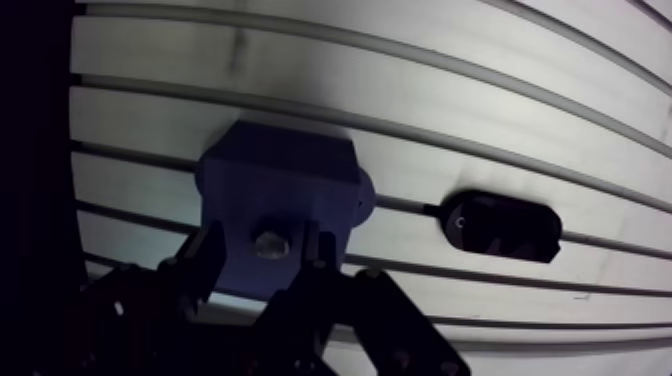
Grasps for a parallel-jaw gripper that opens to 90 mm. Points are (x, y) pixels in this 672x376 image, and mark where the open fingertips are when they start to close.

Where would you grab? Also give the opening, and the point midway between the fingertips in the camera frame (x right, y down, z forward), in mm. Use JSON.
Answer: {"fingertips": [[494, 263], [526, 184]], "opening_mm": 67, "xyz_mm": [130, 20, 258]}

